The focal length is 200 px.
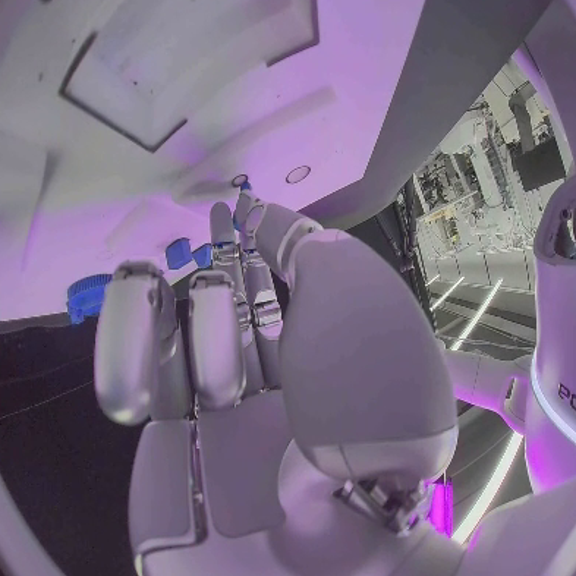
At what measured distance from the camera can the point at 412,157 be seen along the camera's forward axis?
0.236 m

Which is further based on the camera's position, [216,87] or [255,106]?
[255,106]

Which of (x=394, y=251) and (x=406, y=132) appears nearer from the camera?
(x=406, y=132)

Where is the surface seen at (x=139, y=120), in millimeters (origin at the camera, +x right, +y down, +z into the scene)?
(-47, -40, 43)

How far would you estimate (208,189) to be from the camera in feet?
0.397

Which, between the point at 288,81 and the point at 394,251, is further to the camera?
the point at 394,251

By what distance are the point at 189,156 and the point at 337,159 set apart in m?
0.131

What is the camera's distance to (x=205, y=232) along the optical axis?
0.174 m

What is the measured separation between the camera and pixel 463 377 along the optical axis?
31.3cm

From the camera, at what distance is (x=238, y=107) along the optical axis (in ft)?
0.243

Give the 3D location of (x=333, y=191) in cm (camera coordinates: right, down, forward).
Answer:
(5.9, -10.1, 24.0)

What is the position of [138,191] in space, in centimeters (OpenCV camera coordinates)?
(-8.6, -4.2, 8.9)

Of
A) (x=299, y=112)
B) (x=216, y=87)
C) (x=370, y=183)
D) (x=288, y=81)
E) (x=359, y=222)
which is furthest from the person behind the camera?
(x=359, y=222)

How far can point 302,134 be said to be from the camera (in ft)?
0.368

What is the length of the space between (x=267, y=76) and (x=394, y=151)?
0.200m

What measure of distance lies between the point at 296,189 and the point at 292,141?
0.070 metres

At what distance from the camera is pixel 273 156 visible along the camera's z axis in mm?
120

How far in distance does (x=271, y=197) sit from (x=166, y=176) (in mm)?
97

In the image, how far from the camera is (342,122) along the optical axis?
0.116m

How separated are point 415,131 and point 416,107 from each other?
0.049 meters

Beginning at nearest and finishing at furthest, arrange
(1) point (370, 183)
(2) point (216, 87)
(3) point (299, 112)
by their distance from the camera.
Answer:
(2) point (216, 87)
(3) point (299, 112)
(1) point (370, 183)

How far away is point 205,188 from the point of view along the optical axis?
0.118m

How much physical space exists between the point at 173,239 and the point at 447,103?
0.290 meters
